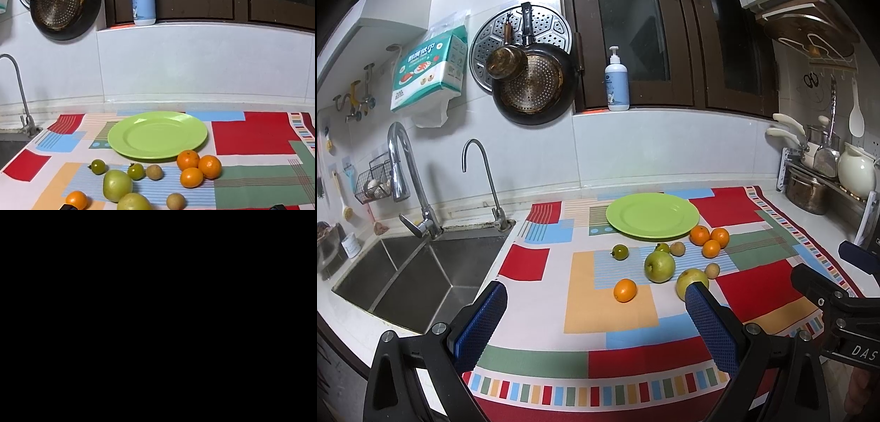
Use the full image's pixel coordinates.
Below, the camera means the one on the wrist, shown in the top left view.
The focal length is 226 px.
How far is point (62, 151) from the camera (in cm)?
47.0
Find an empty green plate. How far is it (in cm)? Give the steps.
Pixel: (158, 135)
Edges: (107, 138), (208, 133)
Size in the image = √((208 - 107)² + (138 - 133)²) = 101 px
Real size ≈ 21.8 cm
Depth = focal length × real size / size in the image = 226 × 21.8 / 101 = 48.8 cm
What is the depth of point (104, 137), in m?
0.519
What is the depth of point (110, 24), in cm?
57.9
